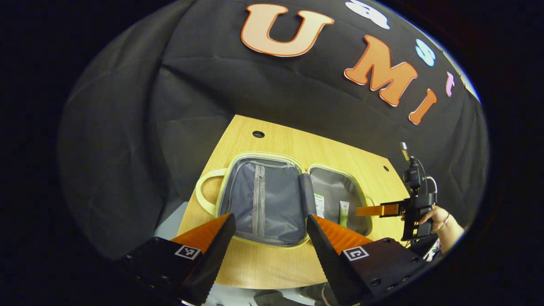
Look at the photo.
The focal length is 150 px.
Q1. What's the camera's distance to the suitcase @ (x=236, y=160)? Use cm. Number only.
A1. 43

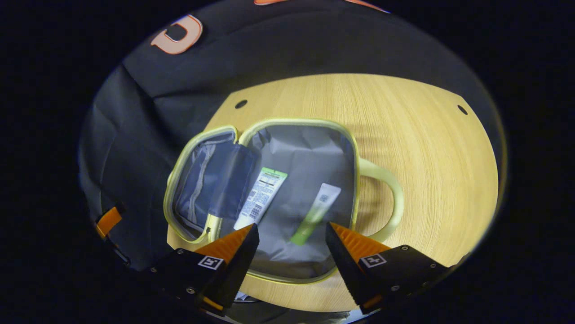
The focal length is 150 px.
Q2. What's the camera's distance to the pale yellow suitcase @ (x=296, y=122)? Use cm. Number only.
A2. 25

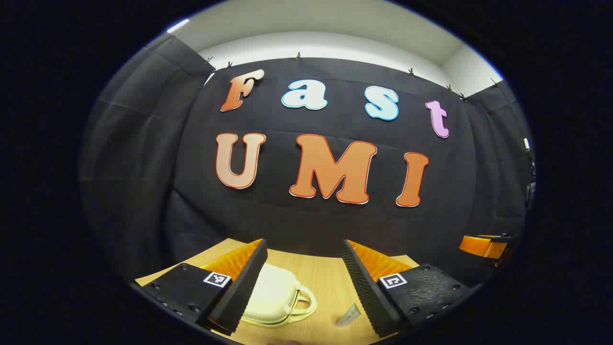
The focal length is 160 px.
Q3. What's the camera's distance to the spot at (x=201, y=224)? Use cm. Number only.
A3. 85

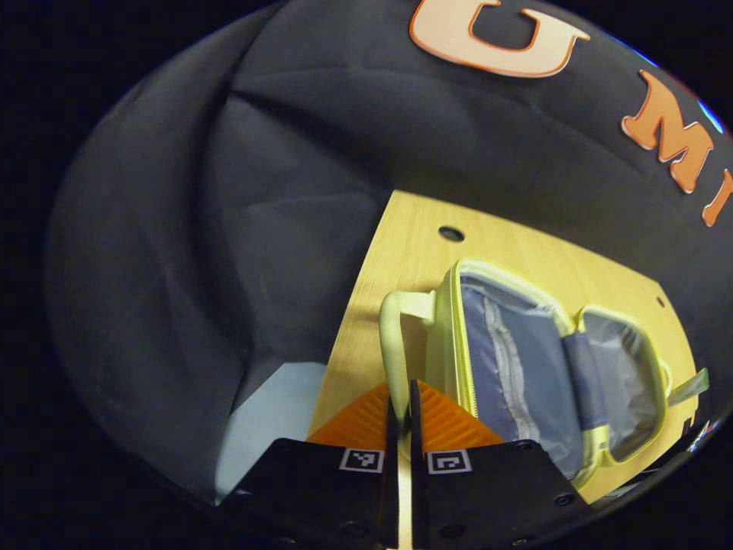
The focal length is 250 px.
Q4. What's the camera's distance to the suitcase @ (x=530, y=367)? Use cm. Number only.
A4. 22

